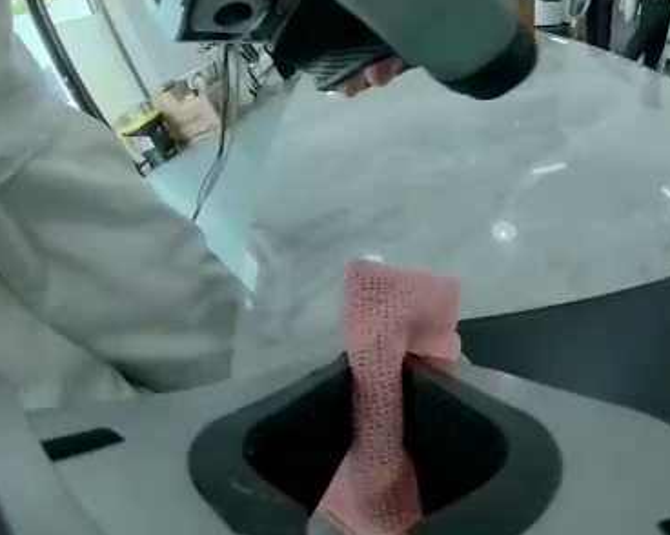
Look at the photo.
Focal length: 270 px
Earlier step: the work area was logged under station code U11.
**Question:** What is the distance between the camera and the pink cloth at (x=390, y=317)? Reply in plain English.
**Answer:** The depth of the pink cloth at (x=390, y=317) is 9.8 cm.

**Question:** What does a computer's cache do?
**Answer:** A cache keeps frequently used data close at hand so it can be accessed faster.

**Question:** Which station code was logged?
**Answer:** The station code logged was U11.

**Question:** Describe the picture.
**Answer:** A gripper with dark jaws holds a pink cloth near a shiny, pale marbled surface, with pale fabric at the left and a cardboard box and a bucket in the background.

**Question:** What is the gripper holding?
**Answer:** The gripper is holding a pink, textured cloth.

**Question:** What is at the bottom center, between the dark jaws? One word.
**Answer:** Cloth

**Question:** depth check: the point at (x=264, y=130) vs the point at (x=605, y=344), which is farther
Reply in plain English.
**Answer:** Out of the point at (x=264, y=130) and the point at (x=605, y=344), the one further from the camera is the point at (x=264, y=130).

